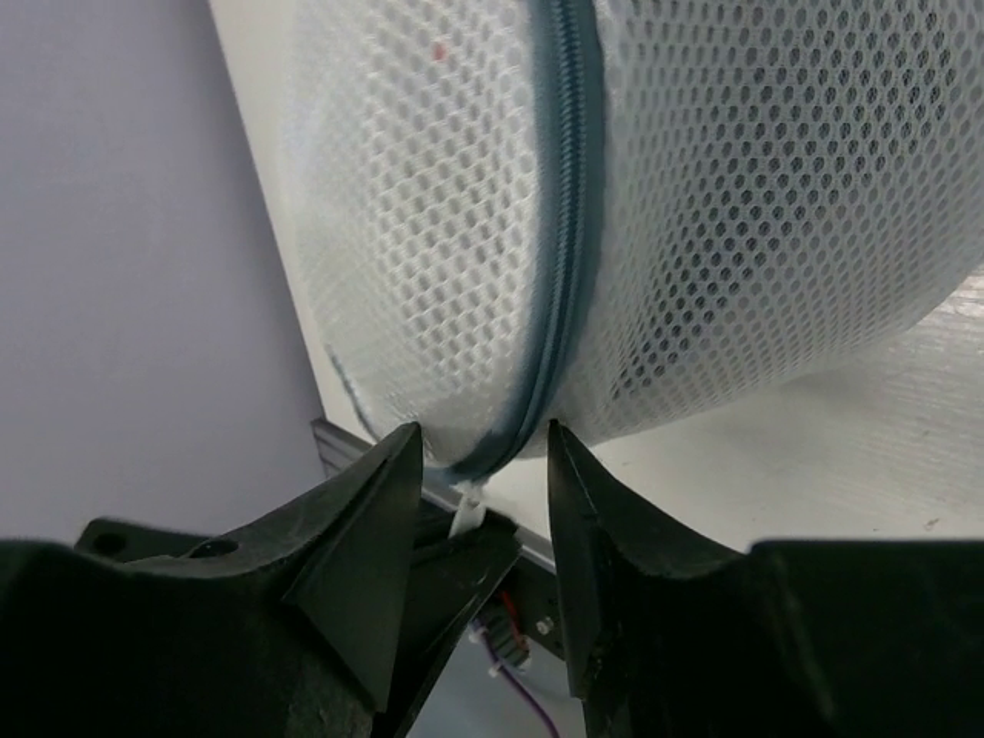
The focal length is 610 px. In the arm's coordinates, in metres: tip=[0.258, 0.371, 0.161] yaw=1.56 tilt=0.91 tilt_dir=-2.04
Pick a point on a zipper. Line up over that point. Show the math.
Zipper: pixel (572, 134)
Going straight down, the gripper lands at: (482, 440)
Gap right in the picture ≈ 0.026 m
Gap up in the picture ≈ 0.074 m
Picture right, in the arm's axes = (cos(yaw), sin(yaw)) = (cos(1.56), sin(1.56)) = (0.011, 1.000)
Picture up, in the arm's axes = (-sin(yaw), cos(yaw)) = (-1.000, 0.011)
Move = gap right * picture right + gap up * picture up = 0.026 * (0.011, 1.000) + 0.074 * (-1.000, 0.011) = (-0.074, 0.027) m
Goal = tip + move = (0.258, 0.371) + (-0.074, 0.027) = (0.184, 0.398) m
Distance to move = sqrt((-0.074)^2 + 0.027^2) = 0.079 m
Already lined up (within 0.02 m)? 0.079 >= 0.02, so no
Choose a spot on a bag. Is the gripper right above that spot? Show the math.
Bag: pixel (606, 216)
Going straight down, the gripper lands at: (482, 440)
Gap right in the picture ≈ 0.030 m
Gap up in the picture ≈ 0.061 m
Picture right, in the arm's axes = (cos(yaw), sin(yaw)) = (cos(1.56), sin(1.56)) = (0.011, 1.000)
Picture up, in the arm's axes = (-sin(yaw), cos(yaw)) = (-1.000, 0.011)
Move = gap right * picture right + gap up * picture up = 0.030 * (0.011, 1.000) + 0.061 * (-1.000, 0.011) = (-0.061, 0.031) m
Goal = tip + move = (0.258, 0.371) + (-0.061, 0.031) = (0.197, 0.402) m
Distance to move = sqrt((-0.061)^2 + 0.031^2) = 0.068 m
Lined up (within 0.02 m)? 0.068 >= 0.02, so no
